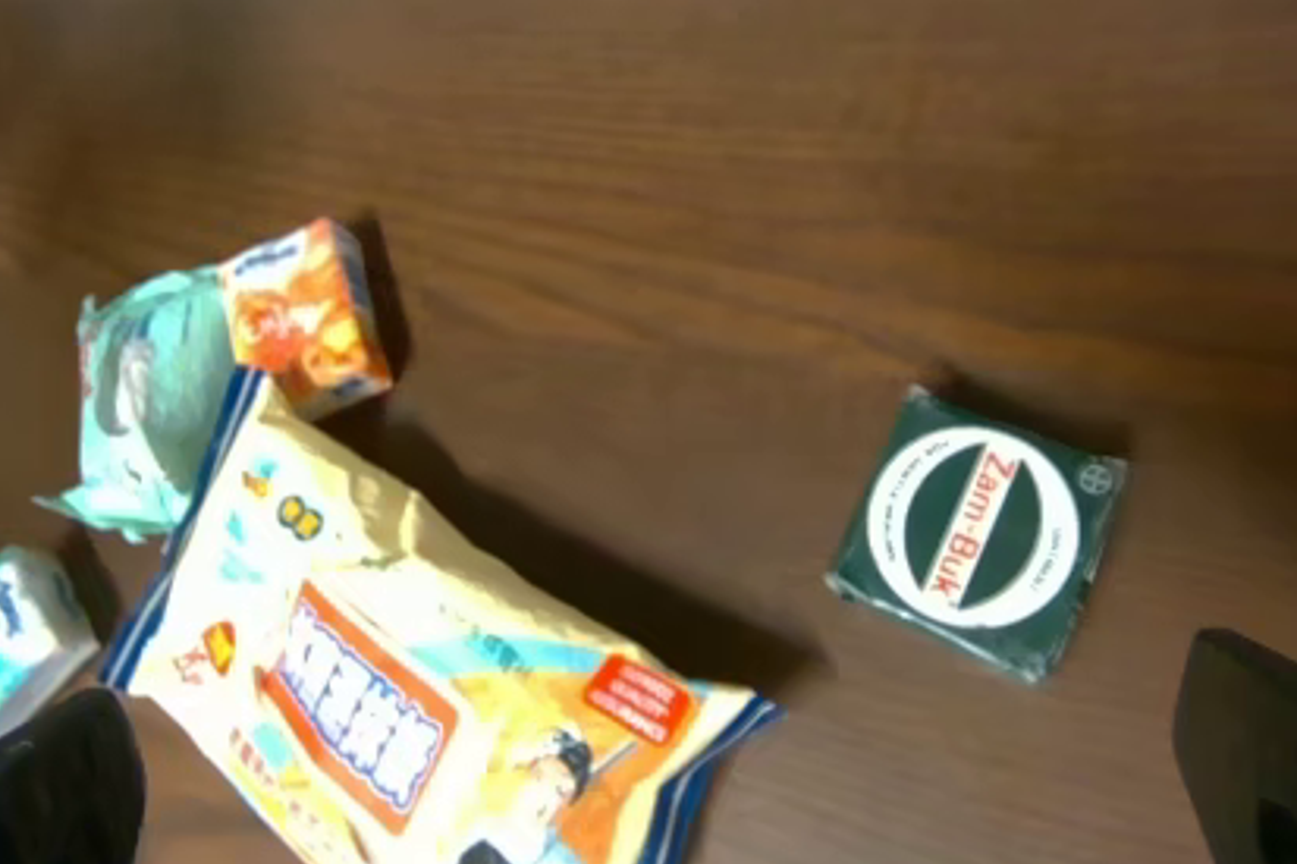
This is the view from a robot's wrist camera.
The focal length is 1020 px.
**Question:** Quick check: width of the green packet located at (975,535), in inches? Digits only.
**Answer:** 2.4

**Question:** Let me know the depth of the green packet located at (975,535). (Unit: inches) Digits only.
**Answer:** 11.0

